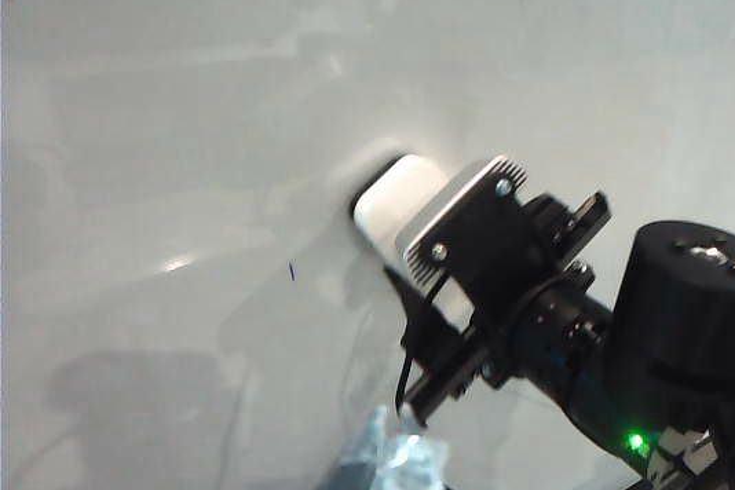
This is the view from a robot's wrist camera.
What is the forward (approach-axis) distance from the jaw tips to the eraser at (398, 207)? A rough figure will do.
About 10 in
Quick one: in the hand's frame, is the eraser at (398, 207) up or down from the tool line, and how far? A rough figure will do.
5 in down
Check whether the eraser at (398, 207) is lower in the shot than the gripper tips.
No
